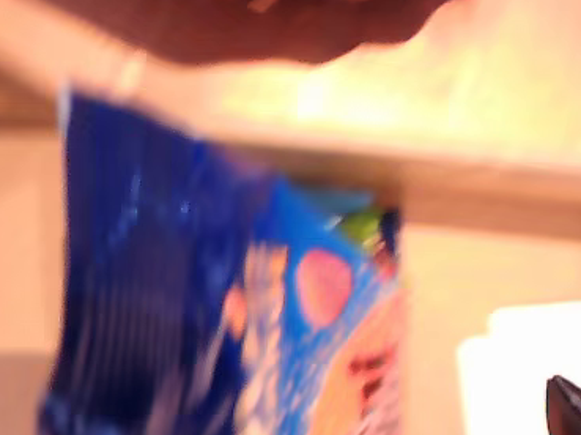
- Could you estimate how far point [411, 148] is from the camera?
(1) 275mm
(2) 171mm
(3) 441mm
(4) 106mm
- 2
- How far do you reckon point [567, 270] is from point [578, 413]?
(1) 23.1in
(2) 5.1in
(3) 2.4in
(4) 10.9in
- 2
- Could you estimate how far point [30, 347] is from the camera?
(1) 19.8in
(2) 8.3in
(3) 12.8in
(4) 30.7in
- 2
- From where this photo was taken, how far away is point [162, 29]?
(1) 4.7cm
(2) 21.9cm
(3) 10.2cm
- 2
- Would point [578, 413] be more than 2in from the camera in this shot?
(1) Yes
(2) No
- 1
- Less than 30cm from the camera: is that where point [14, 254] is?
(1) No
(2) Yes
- 2
